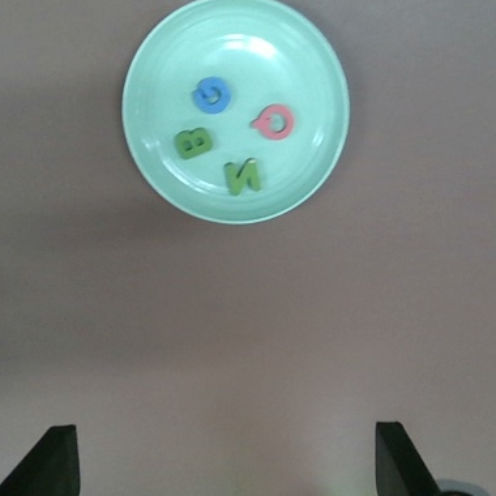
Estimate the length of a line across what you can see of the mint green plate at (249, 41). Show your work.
Physical size ≈ 19.7 cm
Edges: (123, 108), (349, 108)
Size in pixels = 349 - 123 = 226 px
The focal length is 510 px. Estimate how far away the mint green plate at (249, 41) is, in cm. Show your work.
Distance from the camera = focal length * physical size / size in pixels = 510 * 19.7 / 226 = 44.5 cm
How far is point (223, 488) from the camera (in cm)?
64.6
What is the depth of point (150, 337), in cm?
55.6
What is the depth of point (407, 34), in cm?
44.4
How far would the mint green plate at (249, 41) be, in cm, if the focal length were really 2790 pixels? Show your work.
Distance from the camera = focal length * physical size / size in pixels = 2790 * 19.7 / 226 = 243.2 cm
